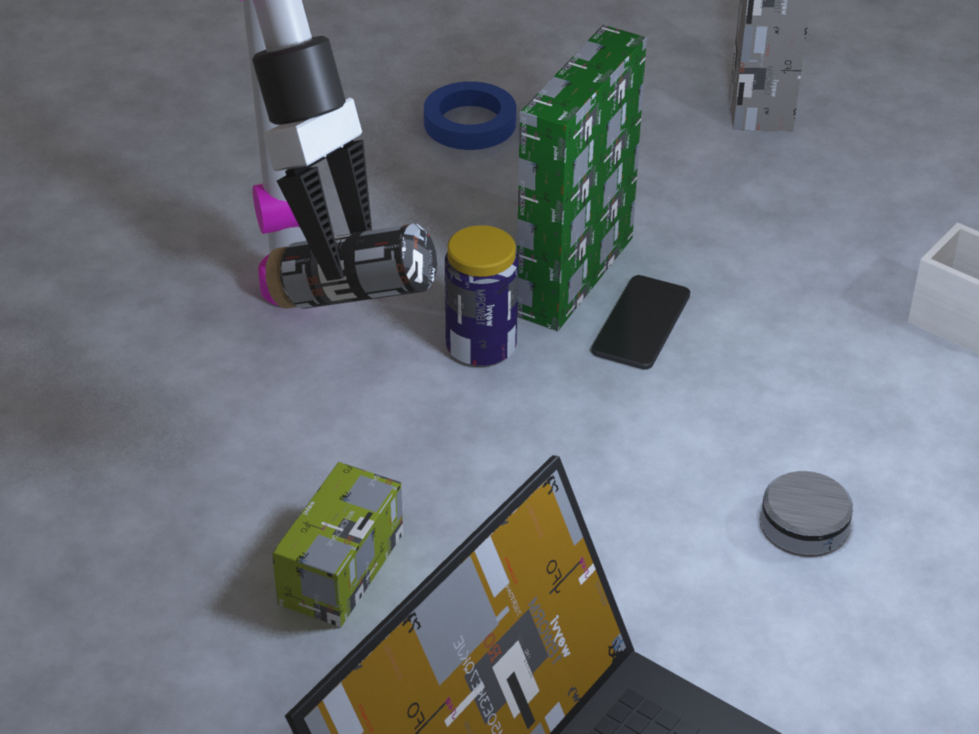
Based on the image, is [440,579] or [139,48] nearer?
[440,579]

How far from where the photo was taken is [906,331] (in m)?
2.009

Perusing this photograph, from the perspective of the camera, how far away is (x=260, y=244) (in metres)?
2.118

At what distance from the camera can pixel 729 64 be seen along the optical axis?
2403 millimetres

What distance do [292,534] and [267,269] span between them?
24.1 cm

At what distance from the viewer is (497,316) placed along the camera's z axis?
6.284 ft

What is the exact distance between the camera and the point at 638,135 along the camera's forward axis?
2.029 meters

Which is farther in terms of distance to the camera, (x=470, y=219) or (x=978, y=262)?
(x=470, y=219)

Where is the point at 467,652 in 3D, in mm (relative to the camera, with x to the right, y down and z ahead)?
(-17, 231, 1504)

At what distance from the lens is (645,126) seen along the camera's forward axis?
2.297m

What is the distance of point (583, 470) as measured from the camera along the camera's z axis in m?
1.848

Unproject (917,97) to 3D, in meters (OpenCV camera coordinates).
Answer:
(0.540, -0.340, 2.348)

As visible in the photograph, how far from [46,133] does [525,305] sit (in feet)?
2.228

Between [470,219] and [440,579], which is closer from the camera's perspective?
[440,579]

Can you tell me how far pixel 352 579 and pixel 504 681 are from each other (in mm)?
212

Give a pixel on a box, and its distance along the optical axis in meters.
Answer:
(338, 544), 1.676 meters

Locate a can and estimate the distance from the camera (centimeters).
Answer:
(806, 512), 175.9 centimeters

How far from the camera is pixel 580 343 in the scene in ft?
6.534

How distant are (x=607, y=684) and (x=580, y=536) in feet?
0.459
